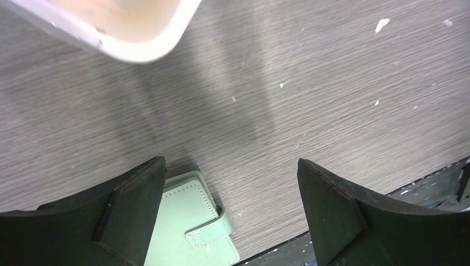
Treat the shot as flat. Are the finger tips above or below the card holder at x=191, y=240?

above

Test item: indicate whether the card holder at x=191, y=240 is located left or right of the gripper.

left

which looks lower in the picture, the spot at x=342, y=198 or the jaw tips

the spot at x=342, y=198

